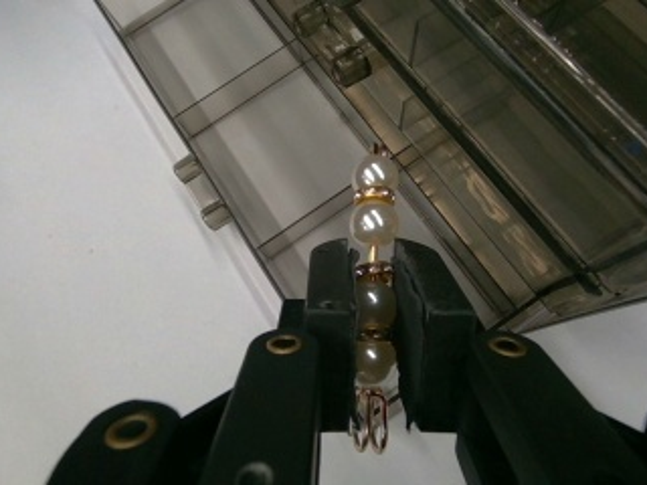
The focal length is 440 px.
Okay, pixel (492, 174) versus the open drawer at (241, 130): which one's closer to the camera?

It's pixel (492, 174).

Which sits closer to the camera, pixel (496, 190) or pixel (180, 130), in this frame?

The nearer one is pixel (496, 190).

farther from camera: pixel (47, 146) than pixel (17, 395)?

yes

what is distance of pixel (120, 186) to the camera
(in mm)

It's roughly 206 millimeters from the lens.

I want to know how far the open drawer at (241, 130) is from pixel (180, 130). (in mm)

29 millimeters or so.

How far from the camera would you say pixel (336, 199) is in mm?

It's about 191 millimeters away.

